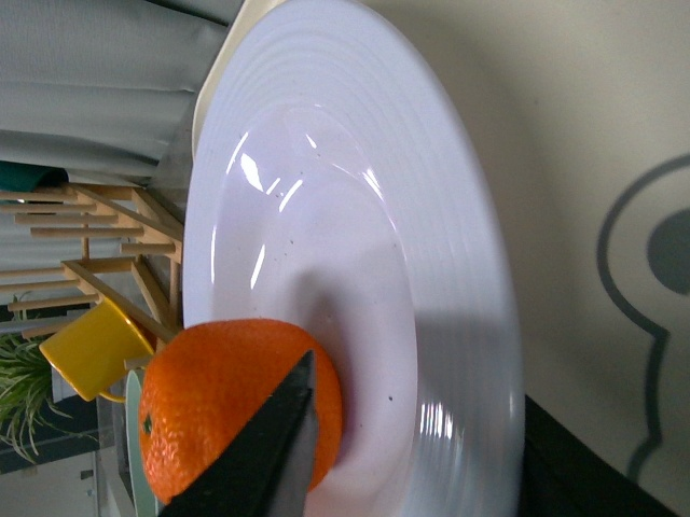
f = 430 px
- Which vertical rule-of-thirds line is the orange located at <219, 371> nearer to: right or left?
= left
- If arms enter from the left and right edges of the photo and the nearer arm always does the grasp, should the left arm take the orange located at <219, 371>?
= yes
